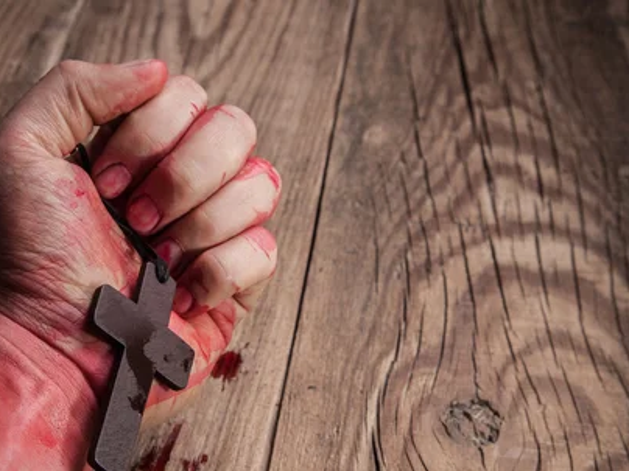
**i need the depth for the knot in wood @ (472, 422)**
Close to 13.6in.

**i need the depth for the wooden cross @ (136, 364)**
Close to 12.3in.

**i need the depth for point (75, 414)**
Close to 12.3in.

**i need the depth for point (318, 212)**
Close to 15.4in.

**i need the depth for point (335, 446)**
Close to 13.3in.

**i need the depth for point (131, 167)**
Close to 13.1in.

